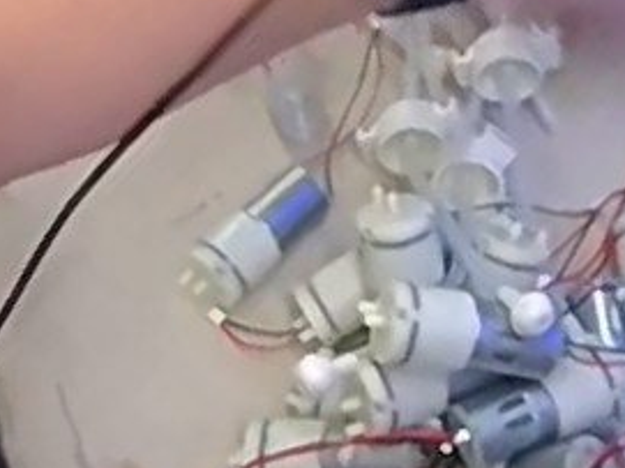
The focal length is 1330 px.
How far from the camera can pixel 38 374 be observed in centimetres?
48.6

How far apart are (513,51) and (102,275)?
180 mm

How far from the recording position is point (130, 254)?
0.51m

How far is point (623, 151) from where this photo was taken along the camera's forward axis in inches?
21.46

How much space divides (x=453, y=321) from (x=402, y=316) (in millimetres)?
17

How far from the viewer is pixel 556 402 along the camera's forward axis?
0.44 metres

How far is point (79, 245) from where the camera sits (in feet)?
1.66

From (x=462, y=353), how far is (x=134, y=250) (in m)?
0.15

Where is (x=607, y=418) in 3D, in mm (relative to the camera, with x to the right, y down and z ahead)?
(99, 62, 446)

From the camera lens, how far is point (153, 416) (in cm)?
48.7

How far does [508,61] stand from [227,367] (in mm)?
162

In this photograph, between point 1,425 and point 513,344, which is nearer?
point 513,344

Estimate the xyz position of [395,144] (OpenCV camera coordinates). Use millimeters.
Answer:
(32, -35, 524)

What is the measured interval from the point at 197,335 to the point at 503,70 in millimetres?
159

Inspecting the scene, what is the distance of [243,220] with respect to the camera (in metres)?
0.50

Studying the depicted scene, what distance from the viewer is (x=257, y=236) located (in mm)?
502

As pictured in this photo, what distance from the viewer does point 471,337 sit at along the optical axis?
1.387ft

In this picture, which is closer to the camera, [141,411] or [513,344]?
[513,344]

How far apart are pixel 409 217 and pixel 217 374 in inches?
3.93

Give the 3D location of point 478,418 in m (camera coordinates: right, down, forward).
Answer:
(0.055, 0.061, 0.438)
